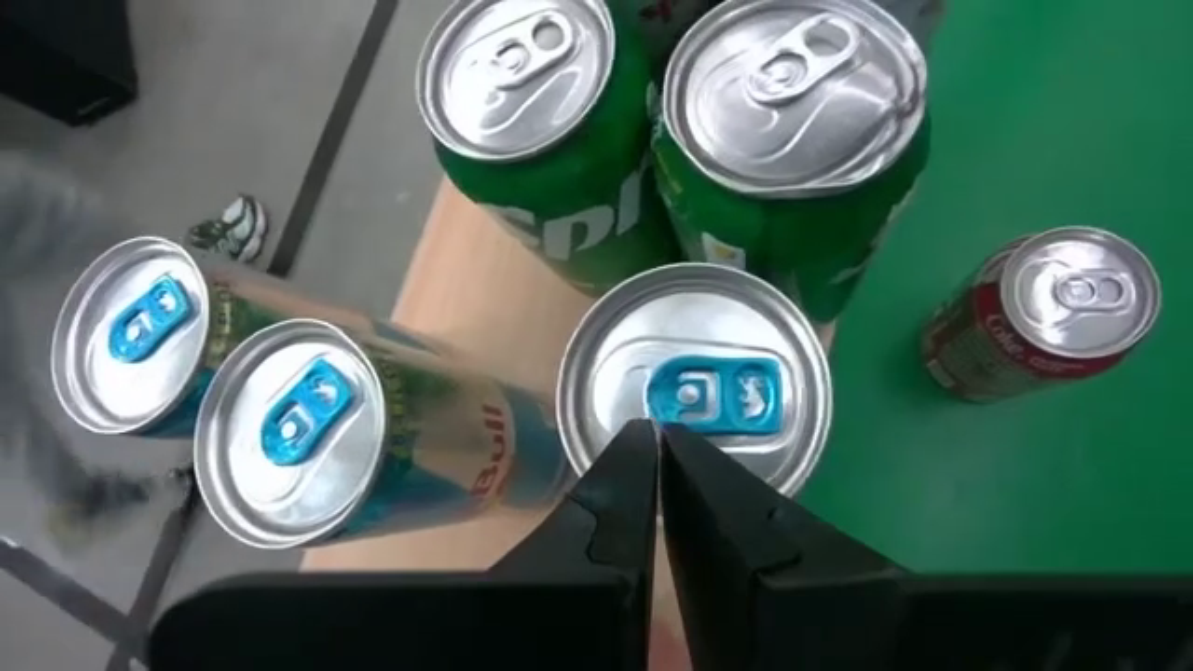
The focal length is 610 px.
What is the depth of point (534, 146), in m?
0.143
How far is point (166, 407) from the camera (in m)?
0.145
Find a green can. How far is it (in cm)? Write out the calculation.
Location: (793, 120)
Edges: (668, 73), (909, 196)
Span in the image = sqrt((909 - 668)^2 + (196 - 73)^2) = 271 px
Actual span ≈ 6.0 cm
Distance = focal length * actual span / span in the image = 610 * 6.0 / 271 = 13.5 cm
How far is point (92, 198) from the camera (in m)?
1.768
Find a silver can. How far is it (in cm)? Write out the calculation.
Location: (694, 347)
Edges: (564, 359), (831, 388)
Span in the image = sqrt((831 - 564)^2 + (388 - 359)^2) = 269 px
Actual span ≈ 5.1 cm
Distance = focal length * actual span / span in the image = 610 * 5.1 / 269 = 11.6 cm
